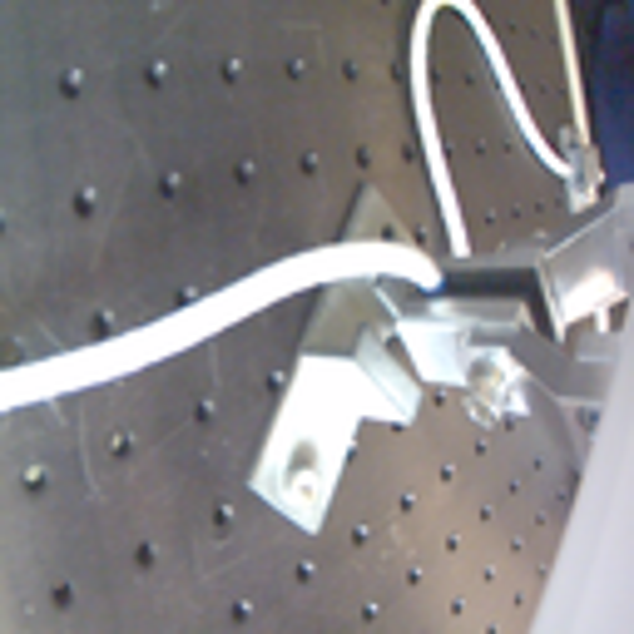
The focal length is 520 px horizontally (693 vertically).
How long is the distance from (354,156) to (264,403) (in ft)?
0.238

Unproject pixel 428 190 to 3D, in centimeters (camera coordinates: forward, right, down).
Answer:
(20.3, 4.7, -3.8)

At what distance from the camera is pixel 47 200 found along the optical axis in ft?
0.393

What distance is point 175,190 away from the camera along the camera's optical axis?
14.1cm

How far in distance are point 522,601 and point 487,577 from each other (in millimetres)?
37

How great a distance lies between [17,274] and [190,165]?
5.4 centimetres

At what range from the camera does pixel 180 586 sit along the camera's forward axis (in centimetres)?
13.9

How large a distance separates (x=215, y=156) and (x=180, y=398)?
0.054 metres

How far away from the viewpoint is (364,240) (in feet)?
0.584

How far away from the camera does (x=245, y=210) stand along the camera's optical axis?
6.07 inches

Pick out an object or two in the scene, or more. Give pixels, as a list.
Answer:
- cable (175,324)

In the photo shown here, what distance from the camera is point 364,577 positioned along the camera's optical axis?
0.588 ft

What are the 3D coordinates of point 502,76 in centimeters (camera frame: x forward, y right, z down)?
(23.5, 9.4, -8.8)

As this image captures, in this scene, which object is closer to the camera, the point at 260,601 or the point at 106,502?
the point at 106,502

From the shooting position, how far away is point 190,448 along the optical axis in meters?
0.142

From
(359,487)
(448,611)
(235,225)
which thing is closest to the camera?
(235,225)

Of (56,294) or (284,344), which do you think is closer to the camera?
(56,294)

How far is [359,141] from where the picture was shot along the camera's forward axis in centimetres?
18.1
